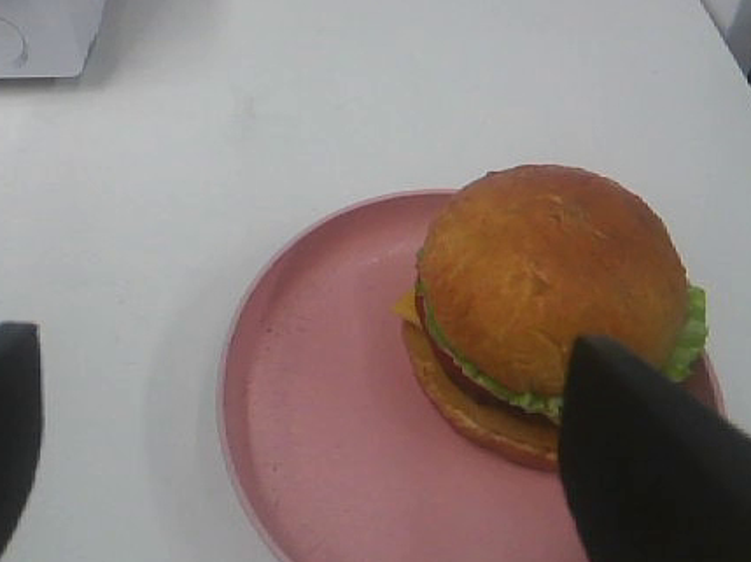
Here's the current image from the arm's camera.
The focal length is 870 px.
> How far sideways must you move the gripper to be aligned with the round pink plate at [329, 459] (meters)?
0.011 m to the right
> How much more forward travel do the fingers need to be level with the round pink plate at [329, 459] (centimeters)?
19.7 cm
